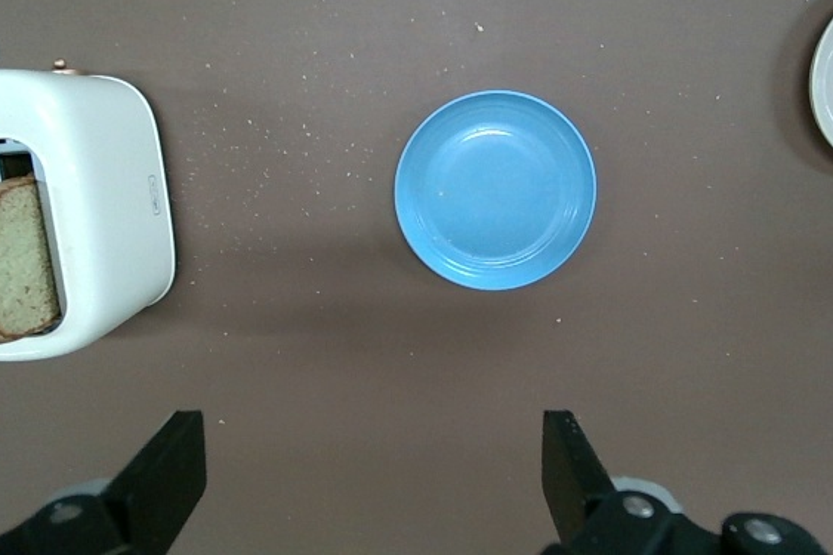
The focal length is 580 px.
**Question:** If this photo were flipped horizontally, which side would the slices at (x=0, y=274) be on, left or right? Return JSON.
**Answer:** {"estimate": "right"}

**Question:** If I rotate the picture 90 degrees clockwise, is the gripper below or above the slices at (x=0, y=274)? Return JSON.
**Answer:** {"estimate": "below"}

